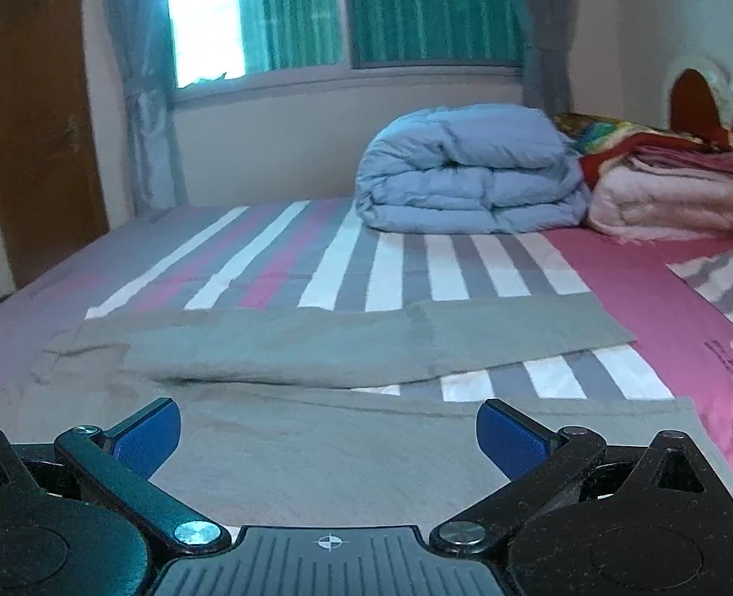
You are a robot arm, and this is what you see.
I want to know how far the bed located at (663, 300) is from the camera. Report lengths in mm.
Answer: About 638 millimeters
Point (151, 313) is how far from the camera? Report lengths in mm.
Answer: About 709 millimeters
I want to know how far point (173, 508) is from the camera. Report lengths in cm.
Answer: About 6 centimeters
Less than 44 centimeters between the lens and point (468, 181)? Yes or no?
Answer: No
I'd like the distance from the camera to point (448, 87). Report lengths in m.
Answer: About 1.74 meters
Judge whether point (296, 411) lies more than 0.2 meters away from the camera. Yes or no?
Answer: Yes
